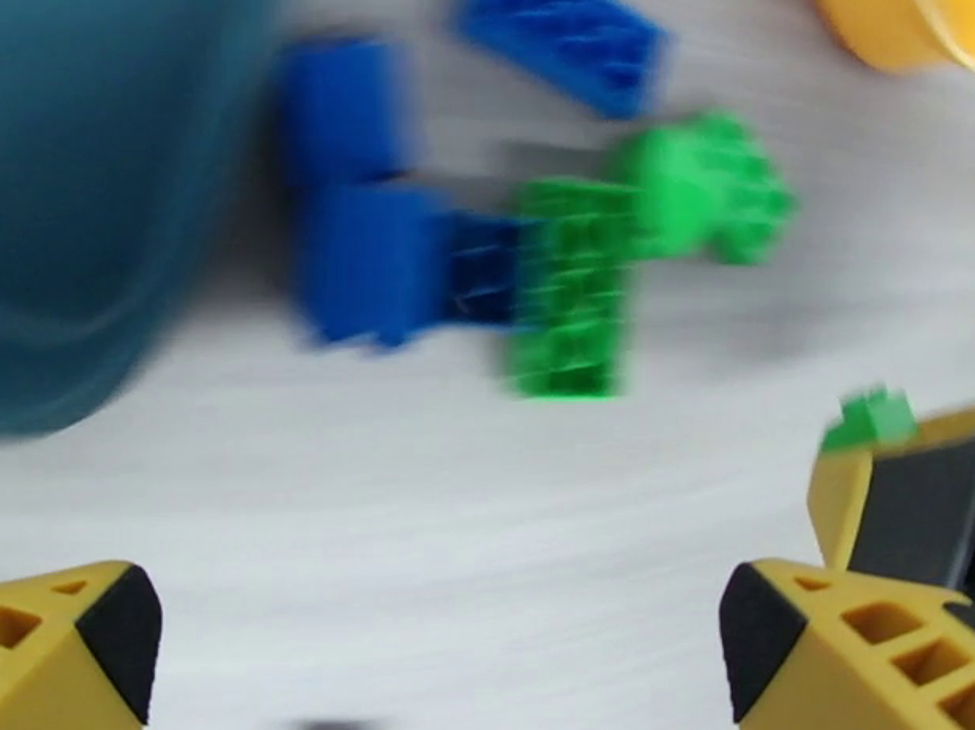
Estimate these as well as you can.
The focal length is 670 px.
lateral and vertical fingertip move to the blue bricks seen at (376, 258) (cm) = 1 left, 2 up
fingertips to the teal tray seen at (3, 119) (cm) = 13 left, 6 up, 11 forward
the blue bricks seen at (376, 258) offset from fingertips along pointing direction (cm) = 9
